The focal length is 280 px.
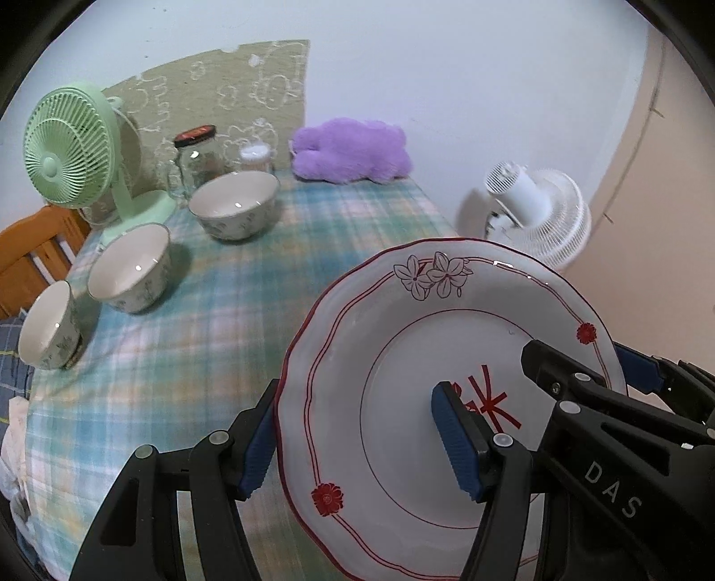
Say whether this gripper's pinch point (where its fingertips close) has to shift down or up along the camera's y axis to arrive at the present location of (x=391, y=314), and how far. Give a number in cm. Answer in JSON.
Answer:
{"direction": "up", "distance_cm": 3.3}

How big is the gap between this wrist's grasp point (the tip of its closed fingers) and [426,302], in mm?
52

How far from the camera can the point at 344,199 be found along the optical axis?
0.433 meters

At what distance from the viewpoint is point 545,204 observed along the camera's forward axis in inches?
19.30

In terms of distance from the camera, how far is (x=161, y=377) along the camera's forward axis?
0.221 meters

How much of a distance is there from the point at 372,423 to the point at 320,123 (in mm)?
532

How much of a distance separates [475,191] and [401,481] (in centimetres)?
75.9

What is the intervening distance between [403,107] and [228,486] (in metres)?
0.617

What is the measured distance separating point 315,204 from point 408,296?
34.2 centimetres

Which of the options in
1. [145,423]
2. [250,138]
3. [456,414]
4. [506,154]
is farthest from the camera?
[506,154]

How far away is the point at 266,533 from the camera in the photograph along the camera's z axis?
0.156 m

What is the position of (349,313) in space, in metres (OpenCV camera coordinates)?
(-0.005, 0.001, 0.119)

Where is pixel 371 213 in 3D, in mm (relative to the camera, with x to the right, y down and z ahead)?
(17, -153, 413)

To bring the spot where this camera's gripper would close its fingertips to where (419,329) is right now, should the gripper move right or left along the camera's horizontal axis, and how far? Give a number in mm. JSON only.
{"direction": "right", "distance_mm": 30}

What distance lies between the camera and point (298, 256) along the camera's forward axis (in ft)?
1.115

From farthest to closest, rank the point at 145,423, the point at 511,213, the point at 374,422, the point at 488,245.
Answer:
the point at 511,213
the point at 145,423
the point at 488,245
the point at 374,422

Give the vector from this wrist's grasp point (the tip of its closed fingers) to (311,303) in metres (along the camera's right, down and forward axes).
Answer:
(-0.053, -0.043, 0.166)

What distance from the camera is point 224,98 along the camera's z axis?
33.7 cm

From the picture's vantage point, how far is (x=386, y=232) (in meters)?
0.387

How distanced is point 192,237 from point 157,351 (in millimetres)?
193

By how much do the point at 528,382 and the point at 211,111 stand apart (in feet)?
1.929

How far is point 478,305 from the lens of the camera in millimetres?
141

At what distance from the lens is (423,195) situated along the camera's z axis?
47.0 cm

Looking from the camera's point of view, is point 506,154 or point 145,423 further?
point 506,154

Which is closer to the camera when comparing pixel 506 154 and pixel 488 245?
pixel 488 245

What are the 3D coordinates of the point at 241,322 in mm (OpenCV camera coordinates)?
(-126, 12, 273)

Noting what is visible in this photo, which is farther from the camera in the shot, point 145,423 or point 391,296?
point 145,423
